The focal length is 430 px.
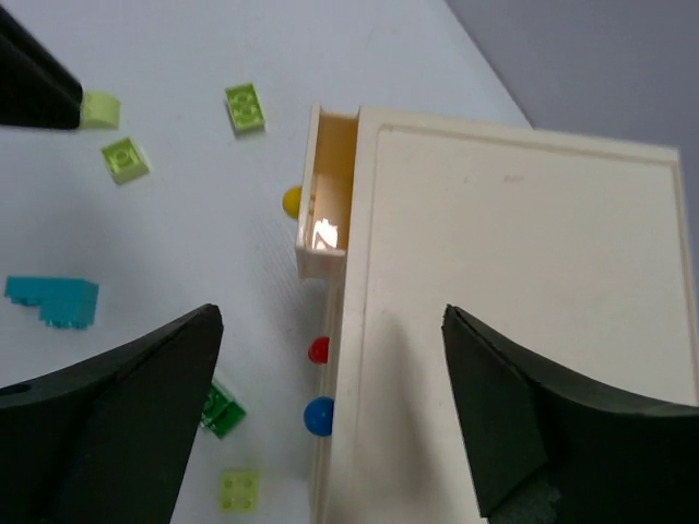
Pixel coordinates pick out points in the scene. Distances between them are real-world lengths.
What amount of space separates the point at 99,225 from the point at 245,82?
0.710ft

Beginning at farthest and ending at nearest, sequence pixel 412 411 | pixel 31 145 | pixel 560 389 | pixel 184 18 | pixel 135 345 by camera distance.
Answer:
pixel 184 18
pixel 31 145
pixel 412 411
pixel 135 345
pixel 560 389

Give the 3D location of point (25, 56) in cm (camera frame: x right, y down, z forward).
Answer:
(-11.6, -7.6, 15.2)

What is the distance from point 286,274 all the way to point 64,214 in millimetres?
227

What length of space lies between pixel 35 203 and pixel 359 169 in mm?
385

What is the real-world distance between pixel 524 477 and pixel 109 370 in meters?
0.087

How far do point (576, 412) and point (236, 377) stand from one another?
0.373 m

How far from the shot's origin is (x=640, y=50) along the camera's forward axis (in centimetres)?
35.4

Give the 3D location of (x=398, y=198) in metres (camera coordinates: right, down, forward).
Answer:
(0.023, -0.033, 0.201)

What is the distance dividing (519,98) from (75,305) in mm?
510

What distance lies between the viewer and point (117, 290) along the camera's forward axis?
40.8 cm

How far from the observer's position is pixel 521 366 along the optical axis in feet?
0.305

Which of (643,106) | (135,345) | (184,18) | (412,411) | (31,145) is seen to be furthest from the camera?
(184,18)

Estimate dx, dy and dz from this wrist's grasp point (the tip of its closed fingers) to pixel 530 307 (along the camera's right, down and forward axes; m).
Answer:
(0.089, 0.001, 0.047)

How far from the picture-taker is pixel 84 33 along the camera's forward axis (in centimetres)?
46.5

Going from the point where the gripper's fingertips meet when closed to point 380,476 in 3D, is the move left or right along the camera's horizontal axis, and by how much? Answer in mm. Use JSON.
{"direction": "right", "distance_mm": 19}

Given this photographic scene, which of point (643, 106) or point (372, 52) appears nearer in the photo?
point (643, 106)

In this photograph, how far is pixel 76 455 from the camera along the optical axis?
7.3cm

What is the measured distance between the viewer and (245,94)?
17.52 inches

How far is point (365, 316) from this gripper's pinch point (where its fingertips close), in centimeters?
4.0

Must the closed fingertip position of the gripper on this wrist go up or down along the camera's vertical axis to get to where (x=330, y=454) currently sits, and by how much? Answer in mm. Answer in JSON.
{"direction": "down", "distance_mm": 59}

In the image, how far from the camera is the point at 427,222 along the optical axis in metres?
0.200

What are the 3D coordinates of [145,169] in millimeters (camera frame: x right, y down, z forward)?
(-207, -100, 431)

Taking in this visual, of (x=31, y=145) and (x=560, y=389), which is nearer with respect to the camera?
(x=560, y=389)

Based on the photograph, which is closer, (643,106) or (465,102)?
(643,106)

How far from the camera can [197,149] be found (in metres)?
0.449

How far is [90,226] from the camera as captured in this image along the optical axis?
1.375 ft
